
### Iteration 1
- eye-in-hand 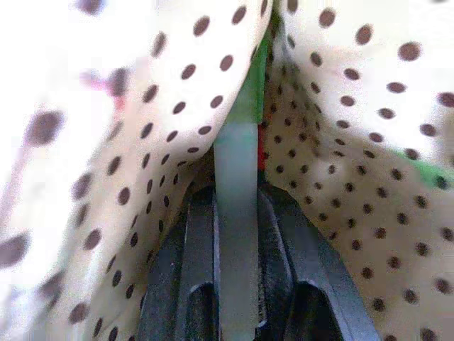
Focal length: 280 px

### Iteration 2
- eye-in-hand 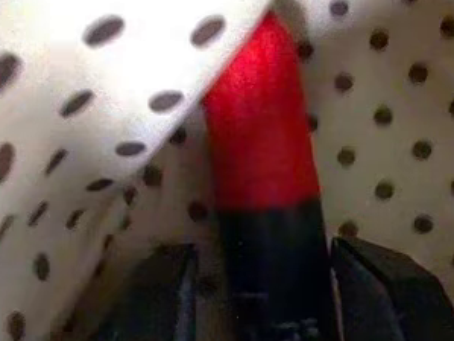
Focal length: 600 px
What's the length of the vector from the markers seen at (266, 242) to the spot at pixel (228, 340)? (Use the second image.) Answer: approx. 0.8 inches
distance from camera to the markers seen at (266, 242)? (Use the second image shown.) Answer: approx. 3.7 inches
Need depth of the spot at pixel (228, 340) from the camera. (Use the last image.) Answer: approx. 4.0 inches
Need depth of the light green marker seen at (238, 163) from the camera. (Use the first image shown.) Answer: approx. 3.3 inches
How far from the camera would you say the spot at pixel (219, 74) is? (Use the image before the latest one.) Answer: approx. 2.6 inches
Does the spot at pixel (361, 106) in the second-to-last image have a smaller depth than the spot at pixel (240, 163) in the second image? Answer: yes
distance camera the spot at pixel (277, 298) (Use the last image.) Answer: approx. 3.7 inches
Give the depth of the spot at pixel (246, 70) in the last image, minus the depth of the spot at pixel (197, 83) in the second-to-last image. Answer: 1.3 inches
